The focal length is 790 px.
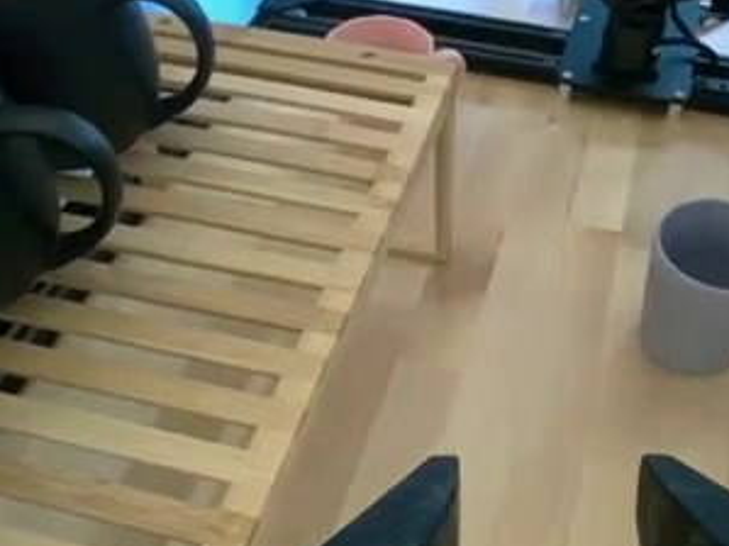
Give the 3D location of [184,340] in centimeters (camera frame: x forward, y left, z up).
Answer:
(37.2, 8.0, -3.1)

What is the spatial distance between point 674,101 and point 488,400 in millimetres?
382

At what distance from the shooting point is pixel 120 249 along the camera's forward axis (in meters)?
0.417

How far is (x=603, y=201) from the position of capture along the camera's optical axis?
26.32 inches

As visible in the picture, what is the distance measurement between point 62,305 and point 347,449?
0.686ft

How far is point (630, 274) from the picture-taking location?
1.990 ft

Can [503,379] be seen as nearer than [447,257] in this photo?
Yes

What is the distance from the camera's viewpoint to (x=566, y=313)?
0.585 meters

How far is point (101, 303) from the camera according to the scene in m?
0.398

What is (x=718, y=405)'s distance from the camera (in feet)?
1.688

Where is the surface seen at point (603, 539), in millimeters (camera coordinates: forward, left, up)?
(456, -146, -163)

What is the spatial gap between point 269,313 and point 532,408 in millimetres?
229

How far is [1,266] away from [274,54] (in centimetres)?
24.9

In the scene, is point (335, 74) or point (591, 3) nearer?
point (335, 74)

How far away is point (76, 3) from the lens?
38.3 cm

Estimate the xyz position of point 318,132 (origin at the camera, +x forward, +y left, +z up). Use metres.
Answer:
(0.478, 0.025, 0.081)

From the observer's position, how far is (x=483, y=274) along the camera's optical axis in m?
0.619

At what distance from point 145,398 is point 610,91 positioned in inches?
22.43

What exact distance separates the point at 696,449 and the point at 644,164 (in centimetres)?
30.0

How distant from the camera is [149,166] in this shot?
18.18 inches

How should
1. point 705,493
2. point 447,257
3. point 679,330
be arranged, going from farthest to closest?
point 447,257 → point 679,330 → point 705,493

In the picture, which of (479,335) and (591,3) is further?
(591,3)

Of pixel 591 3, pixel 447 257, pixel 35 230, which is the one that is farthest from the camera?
pixel 591 3
